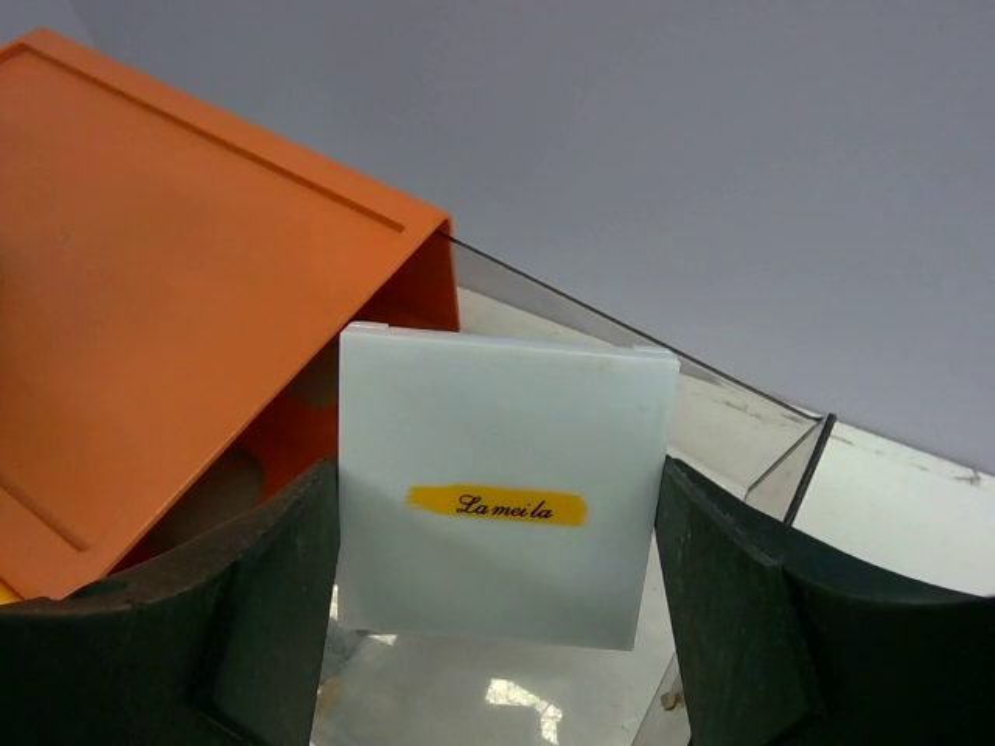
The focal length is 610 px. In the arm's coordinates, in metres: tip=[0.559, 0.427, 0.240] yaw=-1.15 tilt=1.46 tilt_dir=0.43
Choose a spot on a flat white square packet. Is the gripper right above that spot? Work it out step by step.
Flat white square packet: at (506, 505)
Going straight down, the gripper lands at: (496, 473)
Error right in the picture ≈ 0.002 m
Error up in the picture ≈ -0.010 m
Picture right, in the arm's axes = (cos(yaw), sin(yaw)) = (cos(-1.15), sin(-1.15)) = (0.408, -0.913)
Picture up, in the arm's axes = (-sin(yaw), cos(yaw)) = (0.913, 0.408)
Move = error right * picture right + error up * picture up = 0.002 * (0.408, -0.913) + (-0.010) * (0.913, 0.408) = (-0.008, -0.006) m
Target = tip + move = (0.559, 0.427) + (-0.008, -0.006) = (0.551, 0.421) m
Distance to move = sqrt((-0.008)^2 + (-0.006)^2) = 0.010 m
Lined up (within 0.02 m)? 0.010 < 0.02, so yes
